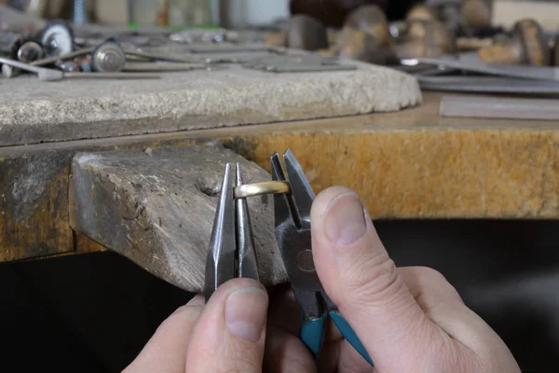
the needle-nose pliers located at (230, 239) distance from lens: 36.9 centimeters
nearer of the metal rod located at (113, 75) and the wooden plank located at (167, 208): the wooden plank
the metal tool located at (302, 257) depth: 39.3 centimeters
farther of point (446, 293) and point (529, 158): point (529, 158)
point (0, 239) camera depth: 43.3 centimeters
point (150, 174) observed depth: 41.8 centimeters
range the wooden plank located at (167, 208) to the needle-nose pliers located at (230, 239): 4.0 centimeters
3D dist the metal tool located at (302, 257) to point (150, 174): 7.2 centimeters
